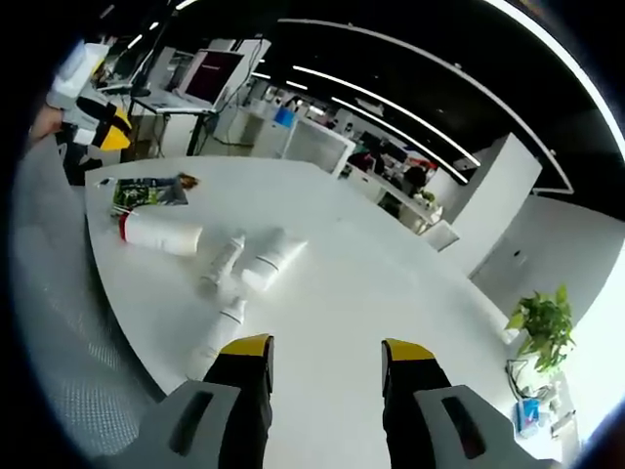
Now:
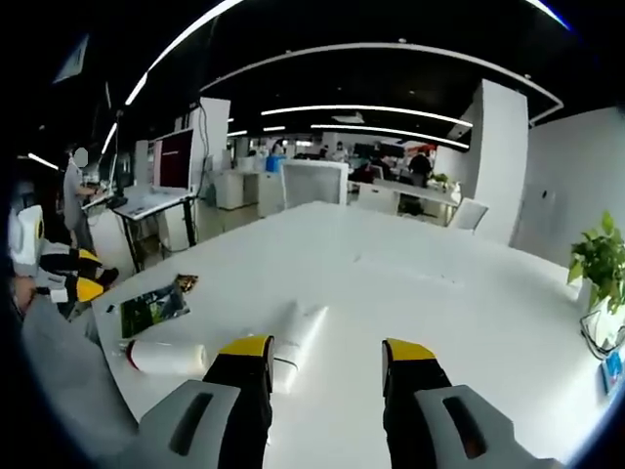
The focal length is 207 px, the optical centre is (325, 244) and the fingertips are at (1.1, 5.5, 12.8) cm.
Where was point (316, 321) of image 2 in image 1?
[297, 248]
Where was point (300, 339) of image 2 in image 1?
[283, 252]
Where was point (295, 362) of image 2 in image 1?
[277, 267]
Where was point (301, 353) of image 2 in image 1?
[282, 263]
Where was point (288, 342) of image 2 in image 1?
[274, 251]
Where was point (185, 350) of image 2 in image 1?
[185, 228]
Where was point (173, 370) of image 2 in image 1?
[163, 245]
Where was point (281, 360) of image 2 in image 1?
[268, 261]
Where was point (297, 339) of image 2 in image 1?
[281, 251]
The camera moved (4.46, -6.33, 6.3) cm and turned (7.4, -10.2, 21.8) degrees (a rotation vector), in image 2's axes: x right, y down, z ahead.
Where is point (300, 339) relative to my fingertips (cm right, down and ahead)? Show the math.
Match in image 1: (283, 252)
Lens distortion: too large to triangulate
Depth by eye ≈ 26.1 cm
Right of the camera ≈ -3.5 cm
Down from the camera ≈ 12.9 cm
Offset = (right, down, depth) - fingertips = (-3.5, 12.9, 26.1) - (1.1, 5.5, 12.8) = (-4.6, 7.4, 13.3) cm
Between the fingers? no
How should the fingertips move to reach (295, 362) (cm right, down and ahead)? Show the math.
Match in image 1: (277, 267)
Lens distortion: too large to triangulate
Depth by eye ≈ 22.1 cm
Right of the camera ≈ -3.7 cm
Down from the camera ≈ 14.4 cm
Offset = (right, down, depth) - fingertips = (-3.7, 14.4, 22.1) - (1.1, 5.5, 12.8) = (-4.8, 8.9, 9.3) cm
Between the fingers? no
